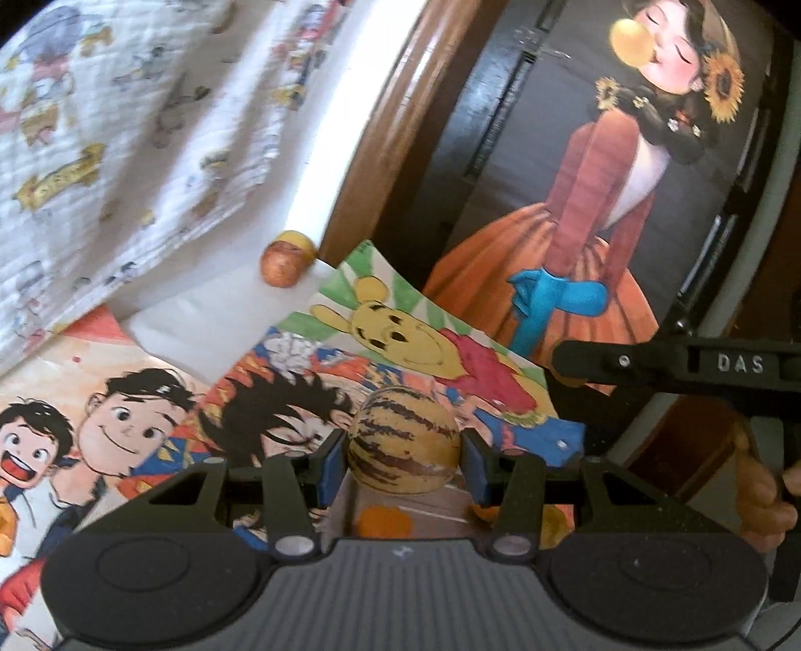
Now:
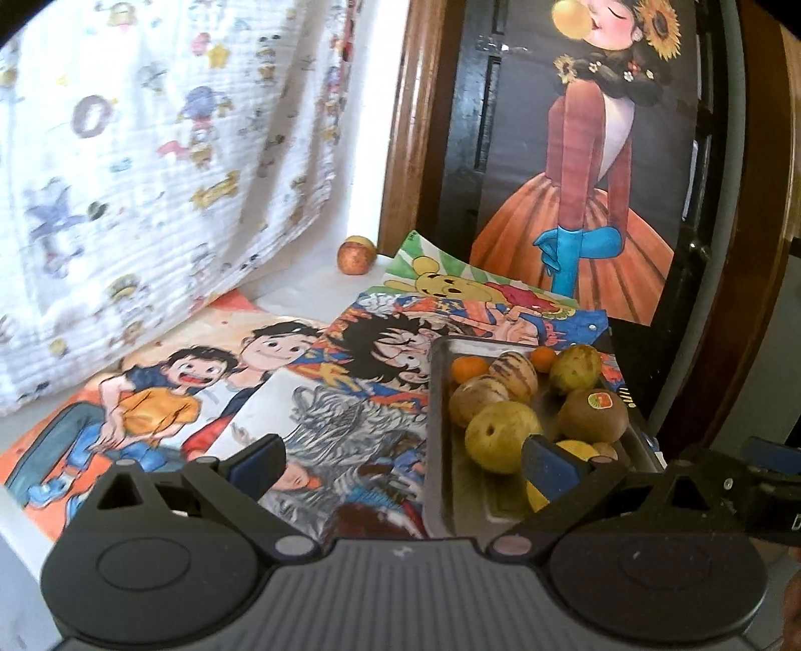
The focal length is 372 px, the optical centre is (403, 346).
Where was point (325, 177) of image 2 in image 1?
[262, 154]
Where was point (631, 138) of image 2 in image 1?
[654, 194]
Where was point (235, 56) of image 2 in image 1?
out of view
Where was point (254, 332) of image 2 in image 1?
[108, 383]
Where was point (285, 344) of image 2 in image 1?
[140, 418]
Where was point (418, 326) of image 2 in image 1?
[332, 404]
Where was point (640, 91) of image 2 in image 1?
[679, 145]
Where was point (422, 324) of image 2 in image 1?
[339, 402]
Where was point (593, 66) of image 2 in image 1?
[639, 101]
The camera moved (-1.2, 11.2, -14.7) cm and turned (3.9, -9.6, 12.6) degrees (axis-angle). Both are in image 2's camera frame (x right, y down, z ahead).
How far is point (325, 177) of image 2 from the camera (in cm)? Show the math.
In image 1: (262, 154)
Lens distortion: too large to triangulate
Depth by eye: about 54.3 cm
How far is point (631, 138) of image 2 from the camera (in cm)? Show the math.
In image 1: (654, 194)
Lens distortion: too large to triangulate
Depth by eye: about 73.0 cm
